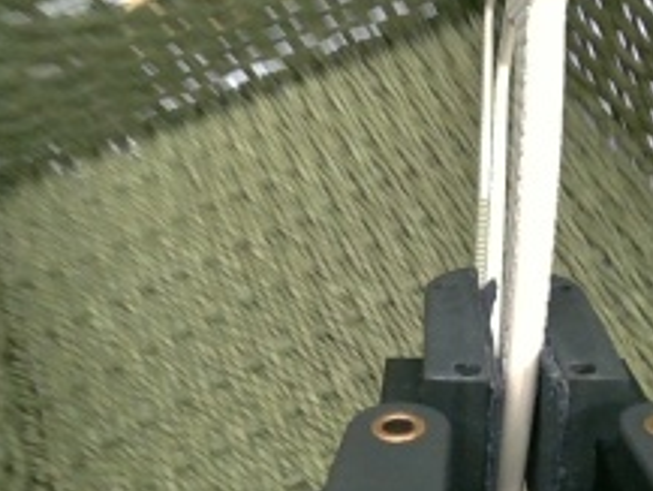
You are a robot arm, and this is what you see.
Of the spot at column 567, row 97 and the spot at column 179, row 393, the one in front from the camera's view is the spot at column 179, row 393.
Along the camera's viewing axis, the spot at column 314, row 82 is 31.1cm out.
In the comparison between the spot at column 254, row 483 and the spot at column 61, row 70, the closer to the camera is the spot at column 254, row 483.
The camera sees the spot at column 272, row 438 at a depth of 21.6cm.
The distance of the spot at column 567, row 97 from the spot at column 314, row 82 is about 11.6cm.
